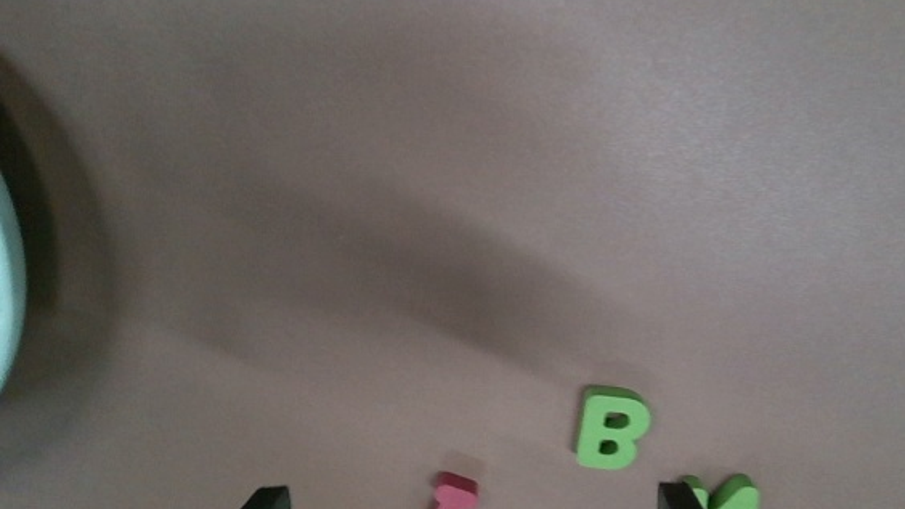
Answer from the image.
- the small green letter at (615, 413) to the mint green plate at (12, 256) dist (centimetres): 21.2
